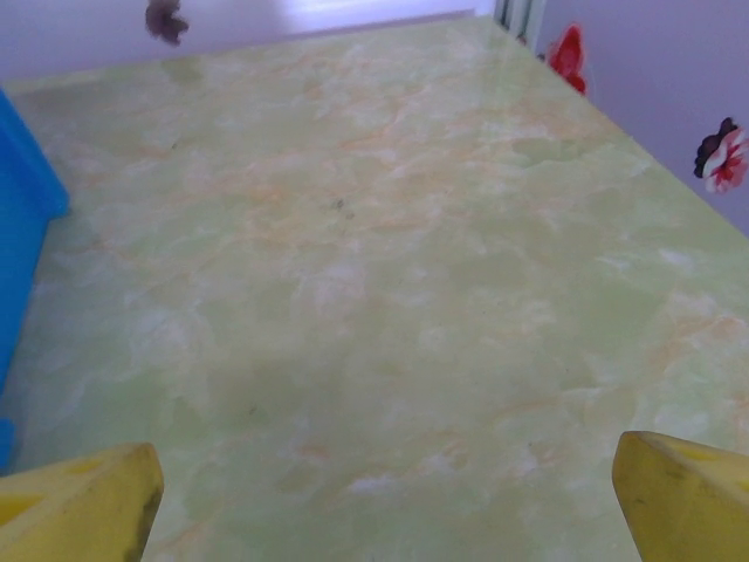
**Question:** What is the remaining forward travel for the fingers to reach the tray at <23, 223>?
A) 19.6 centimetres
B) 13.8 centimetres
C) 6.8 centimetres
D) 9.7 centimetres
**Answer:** B) 13.8 centimetres

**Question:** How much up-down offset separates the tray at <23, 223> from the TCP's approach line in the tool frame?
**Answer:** 0.7 centimetres up

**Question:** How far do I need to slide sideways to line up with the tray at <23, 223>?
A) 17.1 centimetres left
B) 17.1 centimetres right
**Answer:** A) 17.1 centimetres left

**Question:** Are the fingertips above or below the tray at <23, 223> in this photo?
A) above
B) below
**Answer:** B) below

